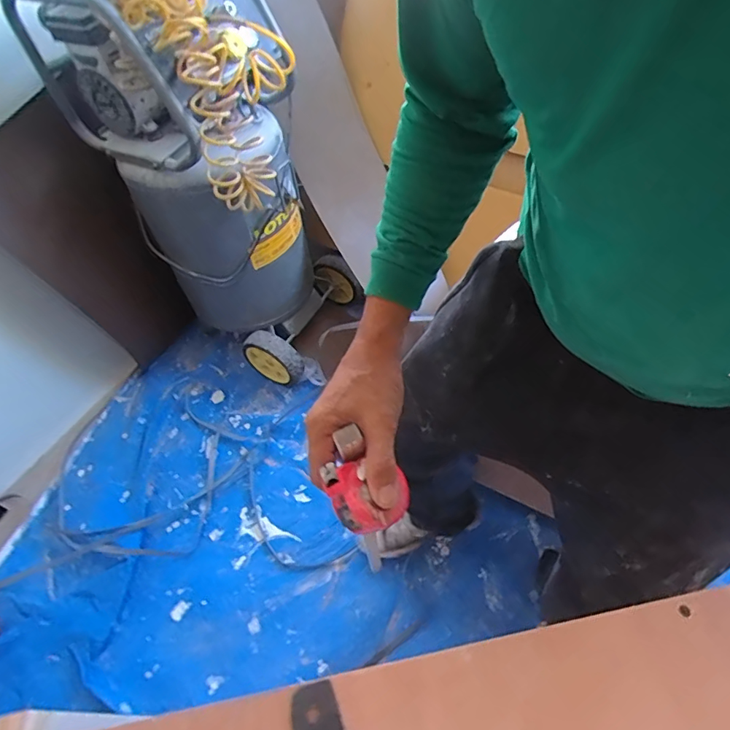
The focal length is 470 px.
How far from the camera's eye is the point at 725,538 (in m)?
0.523

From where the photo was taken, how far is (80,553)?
1177 mm

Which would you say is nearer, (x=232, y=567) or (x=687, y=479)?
(x=687, y=479)

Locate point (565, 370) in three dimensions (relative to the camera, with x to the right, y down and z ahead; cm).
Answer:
(23.6, 0.6, 54.6)

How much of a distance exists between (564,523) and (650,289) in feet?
1.409

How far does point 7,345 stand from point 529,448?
1308mm

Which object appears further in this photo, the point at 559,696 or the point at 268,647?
the point at 268,647

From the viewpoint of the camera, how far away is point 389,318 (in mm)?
431

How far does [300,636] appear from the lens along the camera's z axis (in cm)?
108.0

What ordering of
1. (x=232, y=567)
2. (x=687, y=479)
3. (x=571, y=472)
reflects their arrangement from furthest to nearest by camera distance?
(x=232, y=567)
(x=571, y=472)
(x=687, y=479)

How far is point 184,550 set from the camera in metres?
1.212

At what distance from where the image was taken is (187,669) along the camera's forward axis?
1067 mm

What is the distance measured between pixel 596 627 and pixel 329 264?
4.376 feet

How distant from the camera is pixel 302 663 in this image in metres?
1.040

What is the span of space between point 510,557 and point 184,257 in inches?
42.28

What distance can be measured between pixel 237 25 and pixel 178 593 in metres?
1.225

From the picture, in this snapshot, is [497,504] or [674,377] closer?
[674,377]

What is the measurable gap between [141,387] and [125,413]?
0.089m

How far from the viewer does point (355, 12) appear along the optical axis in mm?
1160

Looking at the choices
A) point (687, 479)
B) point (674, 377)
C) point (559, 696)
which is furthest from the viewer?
point (687, 479)

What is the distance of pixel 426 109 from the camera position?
14.99 inches

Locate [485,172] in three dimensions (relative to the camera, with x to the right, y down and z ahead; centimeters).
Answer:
(11.2, -17.9, 42.5)

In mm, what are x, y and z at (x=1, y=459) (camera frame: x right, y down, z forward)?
(-1059, 272, 1453)
